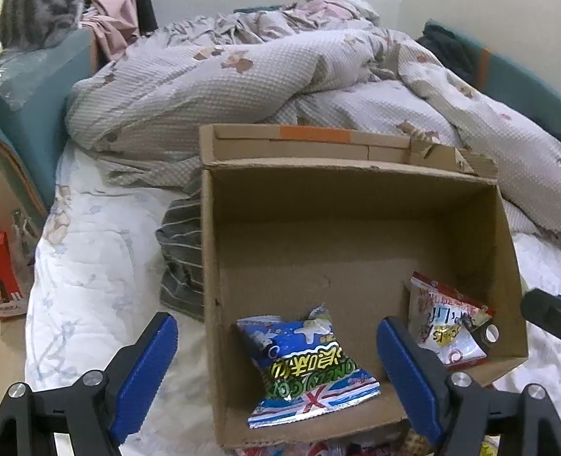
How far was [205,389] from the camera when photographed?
0.230m

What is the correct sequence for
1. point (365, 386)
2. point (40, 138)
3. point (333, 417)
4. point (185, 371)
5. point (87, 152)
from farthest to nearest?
point (87, 152)
point (40, 138)
point (185, 371)
point (365, 386)
point (333, 417)

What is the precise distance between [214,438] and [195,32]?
117.8cm

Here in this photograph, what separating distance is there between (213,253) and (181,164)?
0.795ft

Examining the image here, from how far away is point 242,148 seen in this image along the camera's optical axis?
359 millimetres

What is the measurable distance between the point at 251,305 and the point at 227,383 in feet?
0.245

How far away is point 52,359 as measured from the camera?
0.219m

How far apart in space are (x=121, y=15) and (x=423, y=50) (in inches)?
35.71

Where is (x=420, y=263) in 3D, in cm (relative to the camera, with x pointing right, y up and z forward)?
(15.8, -3.8, 30.5)

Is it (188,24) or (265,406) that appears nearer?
(265,406)

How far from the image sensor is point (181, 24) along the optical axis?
0.942 metres

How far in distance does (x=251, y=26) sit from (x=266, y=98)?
0.837 meters

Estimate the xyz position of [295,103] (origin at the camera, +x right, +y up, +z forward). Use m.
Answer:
(0.025, 0.210, 0.466)

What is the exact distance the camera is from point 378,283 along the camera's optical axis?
28.9 cm

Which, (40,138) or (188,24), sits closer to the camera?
(40,138)

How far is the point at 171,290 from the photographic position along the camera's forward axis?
0.277 m

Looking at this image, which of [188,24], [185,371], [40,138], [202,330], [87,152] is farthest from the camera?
[188,24]

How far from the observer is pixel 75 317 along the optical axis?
25.6 cm

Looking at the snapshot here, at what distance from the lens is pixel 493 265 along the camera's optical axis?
245mm

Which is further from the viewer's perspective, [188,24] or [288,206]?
[188,24]

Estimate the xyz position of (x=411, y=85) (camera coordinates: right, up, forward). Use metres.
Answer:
(0.298, 0.329, 0.572)

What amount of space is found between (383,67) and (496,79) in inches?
25.83

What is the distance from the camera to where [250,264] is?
0.276 m
